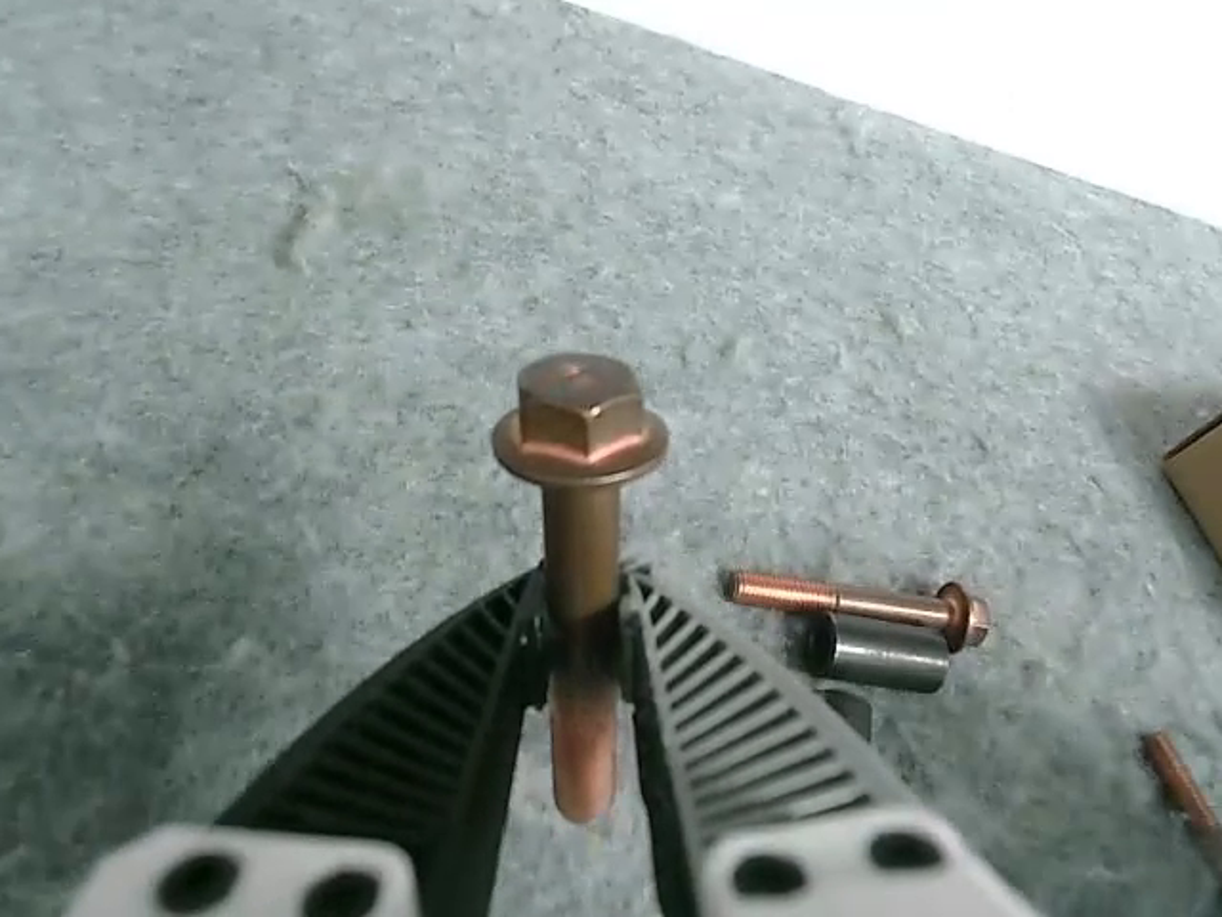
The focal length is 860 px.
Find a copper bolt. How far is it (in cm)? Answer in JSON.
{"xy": [957, 612], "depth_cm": 24.2}
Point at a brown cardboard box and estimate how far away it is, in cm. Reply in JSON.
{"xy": [1194, 463], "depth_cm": 31.4}
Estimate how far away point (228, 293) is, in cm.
25.2
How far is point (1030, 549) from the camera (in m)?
0.283
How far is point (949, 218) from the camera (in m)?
0.392
